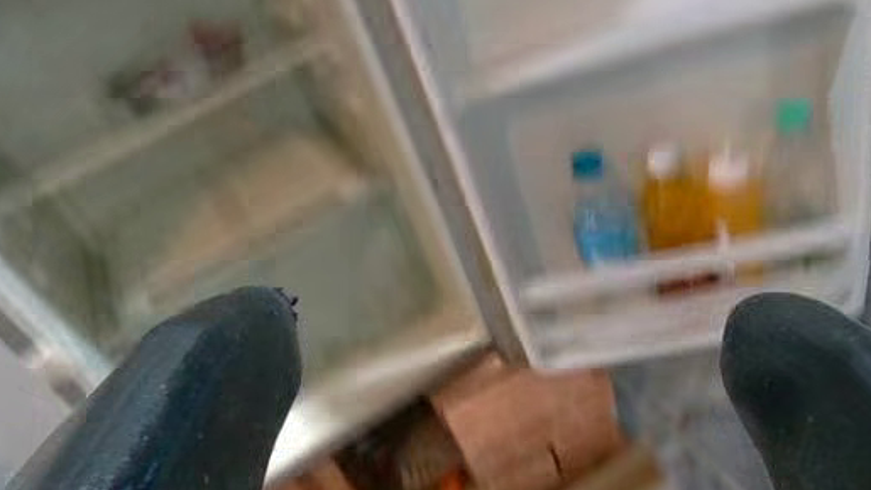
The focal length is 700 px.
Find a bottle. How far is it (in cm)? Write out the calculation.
Pixel: (606, 220)
Edge pixels: (573, 208), (630, 202)
Size in pixels = sqrt((630 - 573)**2 + (208 - 202)**2) = 57 px
Actual size ~ 5.4 cm
Depth = focal length * actual size / size in pixels = 700 * 5.4 / 57 = 66.3 cm
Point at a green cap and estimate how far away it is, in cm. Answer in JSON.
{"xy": [794, 110], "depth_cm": 60.2}
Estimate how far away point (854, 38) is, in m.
0.54
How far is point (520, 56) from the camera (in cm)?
58.1
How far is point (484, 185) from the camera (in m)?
0.62
